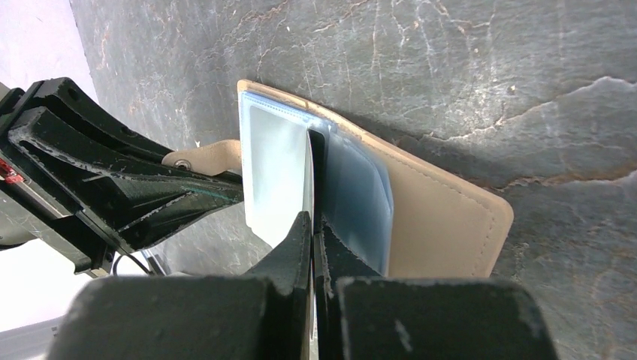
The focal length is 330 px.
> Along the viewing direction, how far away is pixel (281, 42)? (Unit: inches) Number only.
6.3
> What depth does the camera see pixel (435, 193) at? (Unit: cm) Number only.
11.5
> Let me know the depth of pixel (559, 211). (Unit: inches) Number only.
3.5
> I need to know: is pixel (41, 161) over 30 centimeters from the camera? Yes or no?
no
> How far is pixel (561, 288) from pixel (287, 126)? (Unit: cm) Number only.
12.7
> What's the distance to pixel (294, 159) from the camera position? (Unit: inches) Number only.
6.6
